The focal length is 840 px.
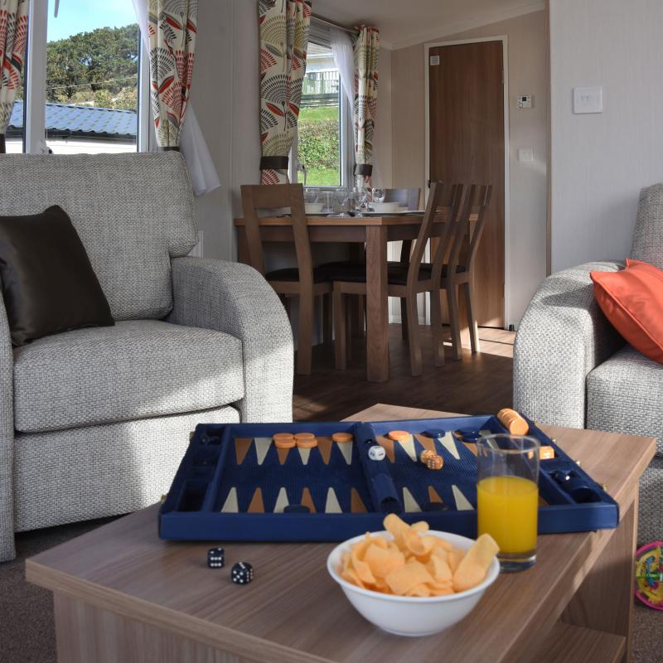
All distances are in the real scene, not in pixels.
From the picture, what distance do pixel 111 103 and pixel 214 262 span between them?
167 centimetres

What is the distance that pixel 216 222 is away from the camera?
4.46 metres

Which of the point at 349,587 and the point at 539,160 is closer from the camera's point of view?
the point at 349,587

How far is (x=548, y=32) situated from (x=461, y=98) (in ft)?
9.81

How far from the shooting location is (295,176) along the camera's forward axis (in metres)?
5.36

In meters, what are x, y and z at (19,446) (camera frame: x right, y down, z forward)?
(-0.74, 0.27, 2.00)

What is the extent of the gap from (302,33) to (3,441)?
11.7ft

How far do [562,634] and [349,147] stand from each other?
487 centimetres

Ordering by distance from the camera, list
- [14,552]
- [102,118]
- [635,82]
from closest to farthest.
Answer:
[14,552] < [635,82] < [102,118]

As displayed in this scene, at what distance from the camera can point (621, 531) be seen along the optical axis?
147 centimetres

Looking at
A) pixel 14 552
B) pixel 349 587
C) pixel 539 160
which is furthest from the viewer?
pixel 539 160

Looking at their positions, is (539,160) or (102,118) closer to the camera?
(102,118)

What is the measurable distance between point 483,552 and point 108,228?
212 centimetres

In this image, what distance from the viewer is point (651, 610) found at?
1741 millimetres

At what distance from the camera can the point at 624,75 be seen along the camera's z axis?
297cm

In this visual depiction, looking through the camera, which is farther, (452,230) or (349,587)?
(452,230)

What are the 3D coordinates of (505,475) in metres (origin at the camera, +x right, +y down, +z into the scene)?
(0.20, 0.17, 0.97)

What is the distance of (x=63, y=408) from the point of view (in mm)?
2025

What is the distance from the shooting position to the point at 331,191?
525cm

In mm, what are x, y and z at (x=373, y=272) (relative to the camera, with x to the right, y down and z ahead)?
(206, -291, 4133)

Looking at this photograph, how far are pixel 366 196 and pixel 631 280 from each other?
2.81m

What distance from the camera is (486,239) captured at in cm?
599

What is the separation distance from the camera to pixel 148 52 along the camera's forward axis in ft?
12.8
